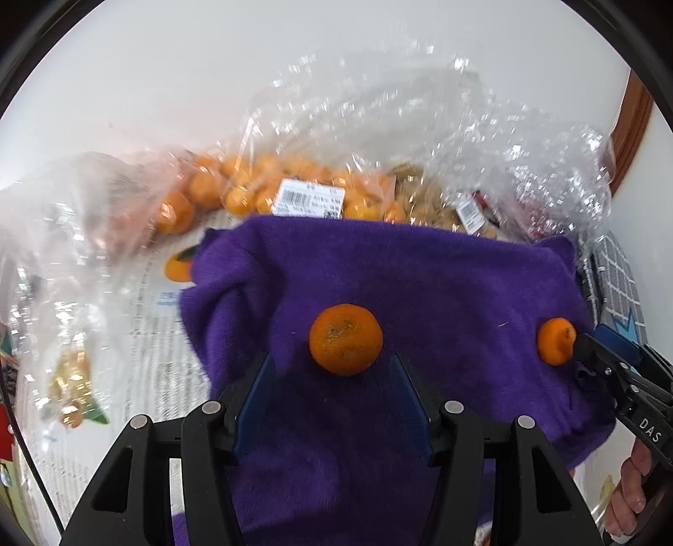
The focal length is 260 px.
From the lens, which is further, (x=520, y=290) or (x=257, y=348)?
(x=520, y=290)

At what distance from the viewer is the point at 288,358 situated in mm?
155

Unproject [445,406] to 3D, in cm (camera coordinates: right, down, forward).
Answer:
(3.8, 3.8, 7.4)

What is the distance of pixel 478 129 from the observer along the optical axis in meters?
0.206

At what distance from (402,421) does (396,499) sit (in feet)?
0.166

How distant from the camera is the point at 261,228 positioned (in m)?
0.172

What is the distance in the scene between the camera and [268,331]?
0.162 metres

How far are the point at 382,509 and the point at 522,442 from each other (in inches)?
3.96

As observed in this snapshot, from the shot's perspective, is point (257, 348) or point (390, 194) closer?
point (257, 348)

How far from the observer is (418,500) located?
11.0cm

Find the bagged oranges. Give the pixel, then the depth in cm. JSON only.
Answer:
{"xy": [236, 189], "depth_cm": 21.0}

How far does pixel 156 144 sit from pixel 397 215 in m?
0.287

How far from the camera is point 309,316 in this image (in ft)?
0.567

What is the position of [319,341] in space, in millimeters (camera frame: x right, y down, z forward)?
(-7, 27, 139)

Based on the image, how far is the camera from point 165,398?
0.130 metres

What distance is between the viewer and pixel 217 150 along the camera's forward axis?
0.215 meters

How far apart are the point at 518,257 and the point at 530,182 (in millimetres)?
108
